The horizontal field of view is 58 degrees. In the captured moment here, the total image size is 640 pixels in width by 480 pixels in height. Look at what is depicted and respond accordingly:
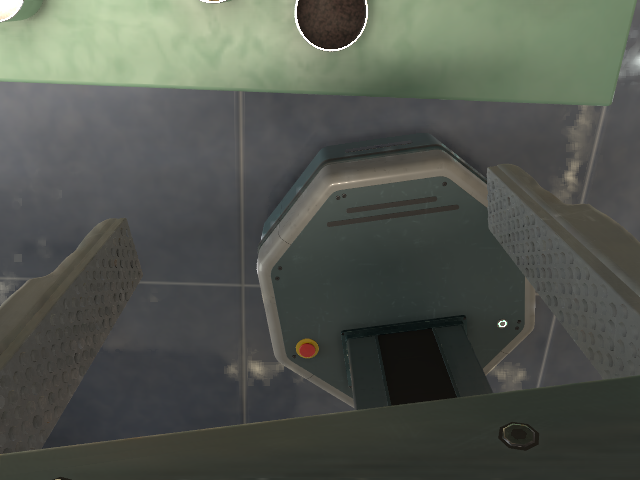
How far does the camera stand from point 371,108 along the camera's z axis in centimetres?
125.0

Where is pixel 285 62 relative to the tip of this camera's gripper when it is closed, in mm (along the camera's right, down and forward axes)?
(-26, -148, 290)

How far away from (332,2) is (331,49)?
3.6 cm

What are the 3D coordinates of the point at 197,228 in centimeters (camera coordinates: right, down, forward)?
(-29.0, -2.7, 135.5)

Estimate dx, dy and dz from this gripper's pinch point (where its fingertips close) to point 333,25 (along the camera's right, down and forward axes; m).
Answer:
(0.015, -0.167, 0.254)

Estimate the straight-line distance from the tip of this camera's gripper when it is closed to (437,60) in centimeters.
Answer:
34.4

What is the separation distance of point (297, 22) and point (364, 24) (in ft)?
0.173

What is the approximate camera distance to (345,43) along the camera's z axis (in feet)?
1.541

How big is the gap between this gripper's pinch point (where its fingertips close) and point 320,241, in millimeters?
882

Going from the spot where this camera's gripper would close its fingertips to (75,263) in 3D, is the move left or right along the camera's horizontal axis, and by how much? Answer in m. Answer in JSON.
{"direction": "left", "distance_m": 0.069}

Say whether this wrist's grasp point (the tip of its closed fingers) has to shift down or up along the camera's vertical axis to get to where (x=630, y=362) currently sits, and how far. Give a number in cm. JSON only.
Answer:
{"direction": "down", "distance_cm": 3.1}

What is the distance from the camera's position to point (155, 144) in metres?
1.273

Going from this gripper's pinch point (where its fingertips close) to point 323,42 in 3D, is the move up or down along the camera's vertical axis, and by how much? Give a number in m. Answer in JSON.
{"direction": "up", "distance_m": 0.156}

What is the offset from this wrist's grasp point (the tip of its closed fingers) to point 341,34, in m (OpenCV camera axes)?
(0.021, -0.161, 0.257)

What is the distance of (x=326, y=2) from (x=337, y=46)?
3.5 centimetres

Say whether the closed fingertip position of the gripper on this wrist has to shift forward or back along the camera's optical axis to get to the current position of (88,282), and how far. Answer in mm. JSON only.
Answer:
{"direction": "back", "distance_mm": 39}

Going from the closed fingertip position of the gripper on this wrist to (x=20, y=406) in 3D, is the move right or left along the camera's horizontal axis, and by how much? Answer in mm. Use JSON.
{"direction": "left", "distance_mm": 62}

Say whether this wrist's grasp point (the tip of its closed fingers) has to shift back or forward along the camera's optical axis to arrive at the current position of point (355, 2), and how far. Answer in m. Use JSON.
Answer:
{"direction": "forward", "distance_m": 0.248}

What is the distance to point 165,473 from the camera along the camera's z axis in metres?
0.072

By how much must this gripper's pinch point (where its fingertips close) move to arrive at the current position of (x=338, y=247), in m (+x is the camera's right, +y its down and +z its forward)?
(0.039, 0.021, 0.888)
